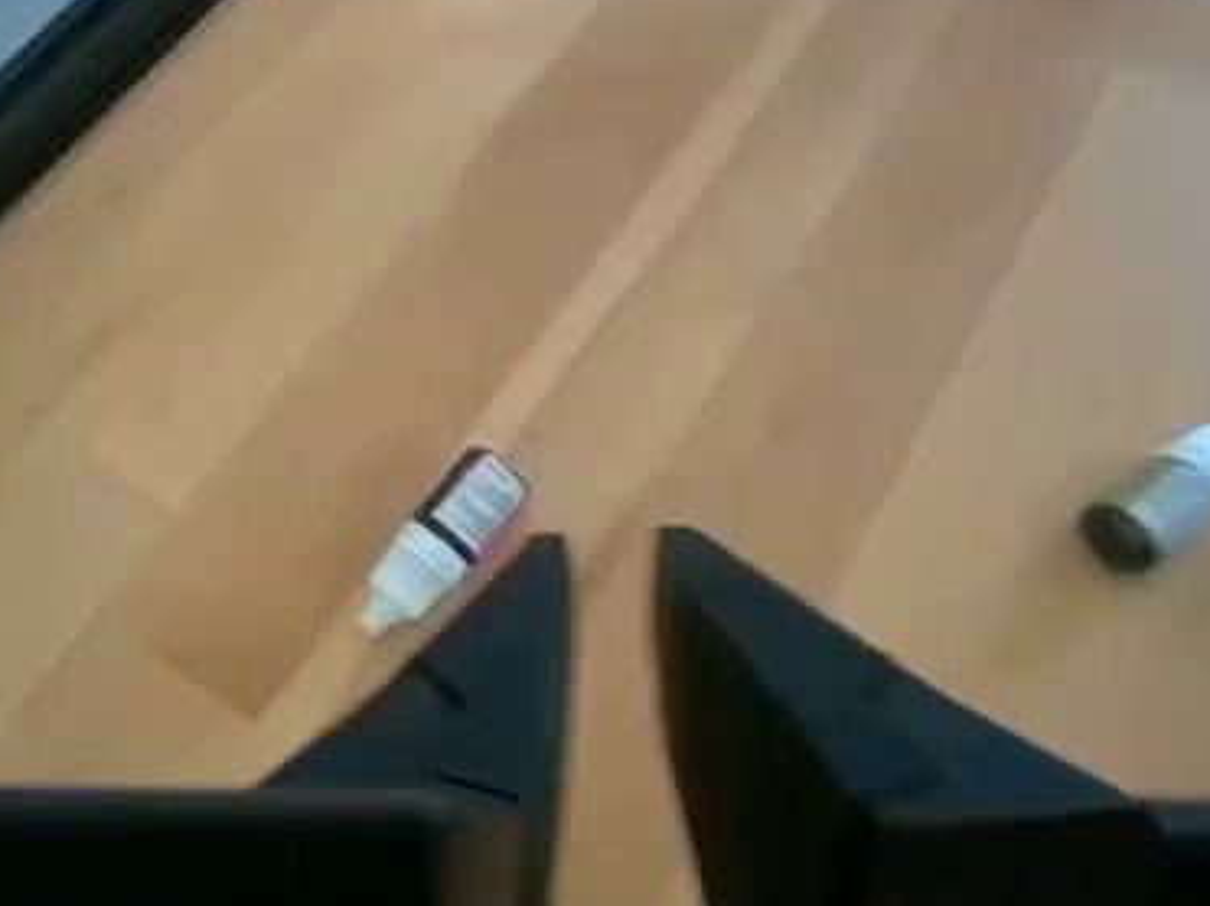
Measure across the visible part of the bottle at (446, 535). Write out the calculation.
Physical size ≈ 5.1 cm
Edge pixels: (368, 629), (504, 466)
Size in the image = sqrt((504 - 368)^2 + (629 - 466)^2) = 212 px
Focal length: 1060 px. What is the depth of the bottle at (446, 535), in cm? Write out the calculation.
Distance from the camera = focal length * physical size / size in the image = 1060 * 5.1 / 212 = 25.5 cm
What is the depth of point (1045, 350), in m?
0.281
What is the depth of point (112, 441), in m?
0.275
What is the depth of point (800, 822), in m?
0.067
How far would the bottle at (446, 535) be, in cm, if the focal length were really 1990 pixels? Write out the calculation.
Distance from the camera = focal length * physical size / size in the image = 1990 * 5.1 / 212 = 47.9 cm
